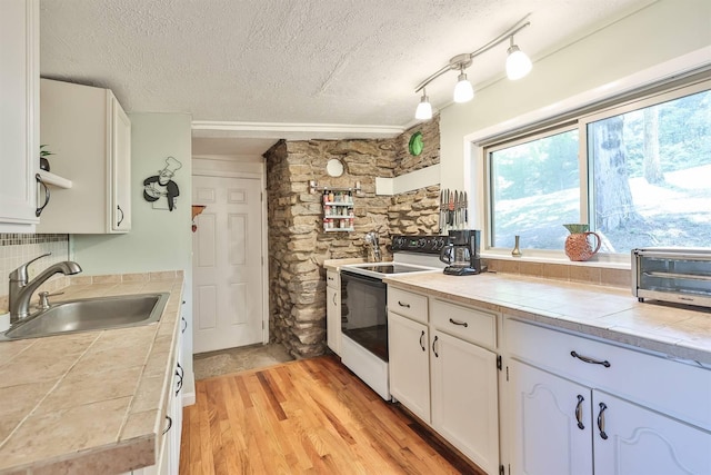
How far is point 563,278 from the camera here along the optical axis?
70.8 inches

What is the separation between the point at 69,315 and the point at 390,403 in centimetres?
191

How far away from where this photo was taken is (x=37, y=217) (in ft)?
3.30

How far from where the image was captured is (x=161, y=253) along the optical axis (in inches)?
91.5

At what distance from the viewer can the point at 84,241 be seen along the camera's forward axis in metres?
2.14

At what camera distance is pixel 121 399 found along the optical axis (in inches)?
25.2

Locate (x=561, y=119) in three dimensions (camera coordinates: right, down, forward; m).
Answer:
(1.20, -0.69, 1.88)

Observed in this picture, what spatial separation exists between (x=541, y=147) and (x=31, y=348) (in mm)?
2585

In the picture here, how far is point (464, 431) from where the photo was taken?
156cm

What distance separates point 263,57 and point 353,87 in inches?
25.1

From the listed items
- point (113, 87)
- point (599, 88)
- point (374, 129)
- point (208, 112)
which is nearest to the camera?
point (599, 88)

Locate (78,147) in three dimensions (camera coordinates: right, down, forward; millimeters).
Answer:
(-1410, -458, 1639)

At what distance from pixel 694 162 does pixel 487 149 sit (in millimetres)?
1148

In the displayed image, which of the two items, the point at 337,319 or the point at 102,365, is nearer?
the point at 102,365

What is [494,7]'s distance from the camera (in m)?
1.37

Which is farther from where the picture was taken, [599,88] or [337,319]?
[337,319]

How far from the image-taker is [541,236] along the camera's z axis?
2.05m

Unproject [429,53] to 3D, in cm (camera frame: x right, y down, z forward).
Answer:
(40, -98, 173)

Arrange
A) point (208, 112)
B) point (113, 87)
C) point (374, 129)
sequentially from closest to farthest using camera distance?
point (113, 87) < point (208, 112) < point (374, 129)

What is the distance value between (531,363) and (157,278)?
235 centimetres

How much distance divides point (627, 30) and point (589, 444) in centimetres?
178

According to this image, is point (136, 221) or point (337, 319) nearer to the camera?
point (136, 221)

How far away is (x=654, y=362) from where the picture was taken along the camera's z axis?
939mm
